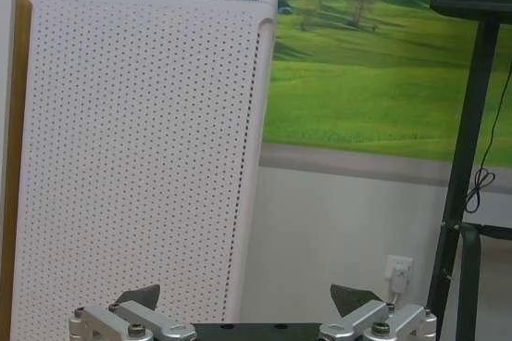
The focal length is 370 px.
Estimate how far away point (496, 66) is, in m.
1.16
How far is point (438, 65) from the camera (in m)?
1.19
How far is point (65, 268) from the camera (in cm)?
86.5
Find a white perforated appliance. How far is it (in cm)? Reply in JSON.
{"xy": [146, 87], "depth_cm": 79.9}
